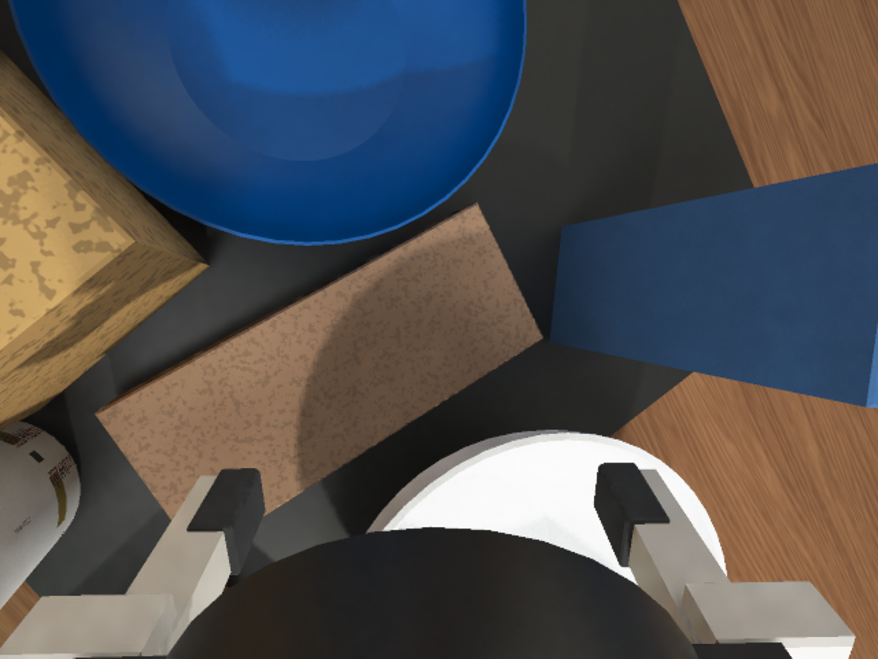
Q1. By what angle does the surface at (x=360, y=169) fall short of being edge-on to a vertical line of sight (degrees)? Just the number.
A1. 61

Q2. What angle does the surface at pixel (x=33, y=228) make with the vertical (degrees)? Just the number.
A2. 90

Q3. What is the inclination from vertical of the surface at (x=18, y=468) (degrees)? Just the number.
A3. 0

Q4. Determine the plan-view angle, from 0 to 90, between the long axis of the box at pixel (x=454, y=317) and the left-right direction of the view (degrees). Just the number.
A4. 29

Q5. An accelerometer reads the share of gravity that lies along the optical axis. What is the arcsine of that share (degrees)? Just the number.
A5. 72

